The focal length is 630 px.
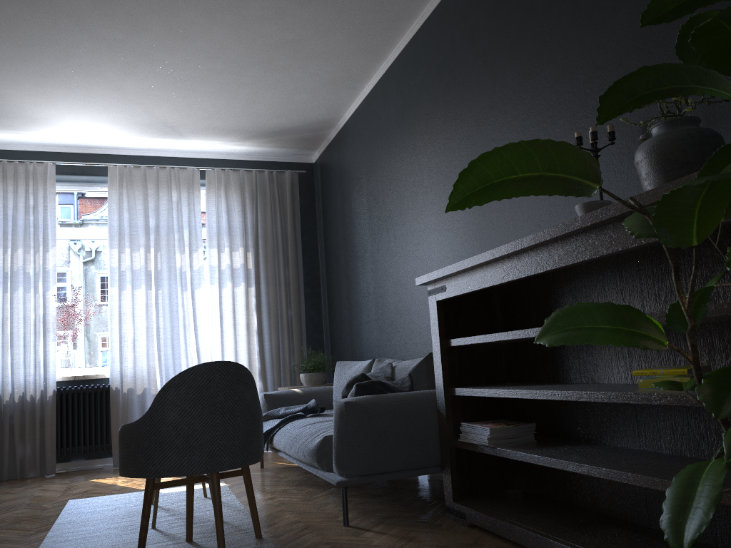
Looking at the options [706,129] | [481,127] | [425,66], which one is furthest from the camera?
[425,66]

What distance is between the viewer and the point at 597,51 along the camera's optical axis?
8.48 ft

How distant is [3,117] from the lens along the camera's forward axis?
17.3ft

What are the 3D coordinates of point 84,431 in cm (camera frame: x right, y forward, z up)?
(-252, 569, -132)

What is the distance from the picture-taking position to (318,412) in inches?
173

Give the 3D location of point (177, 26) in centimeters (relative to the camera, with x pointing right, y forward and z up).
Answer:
(-121, 408, 166)

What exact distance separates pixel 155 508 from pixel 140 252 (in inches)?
126

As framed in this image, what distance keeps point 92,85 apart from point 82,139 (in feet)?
3.88

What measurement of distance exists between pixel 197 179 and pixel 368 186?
1954 mm

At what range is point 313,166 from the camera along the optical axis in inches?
268

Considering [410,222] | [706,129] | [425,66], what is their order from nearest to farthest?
1. [706,129]
2. [425,66]
3. [410,222]

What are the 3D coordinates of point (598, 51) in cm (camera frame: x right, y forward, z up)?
(95, 258, 95)

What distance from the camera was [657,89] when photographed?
45.4 inches

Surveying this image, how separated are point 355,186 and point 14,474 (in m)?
3.78

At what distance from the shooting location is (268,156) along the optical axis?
21.7 ft

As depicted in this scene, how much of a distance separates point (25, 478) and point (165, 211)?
8.62 ft

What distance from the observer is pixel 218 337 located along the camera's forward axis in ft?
19.8

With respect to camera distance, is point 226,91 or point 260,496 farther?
point 226,91

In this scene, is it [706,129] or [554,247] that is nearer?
[706,129]

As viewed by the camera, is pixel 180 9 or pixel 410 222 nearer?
pixel 180 9

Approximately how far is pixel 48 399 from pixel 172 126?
263cm

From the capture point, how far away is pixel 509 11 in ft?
10.5

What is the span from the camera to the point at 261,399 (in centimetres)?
501
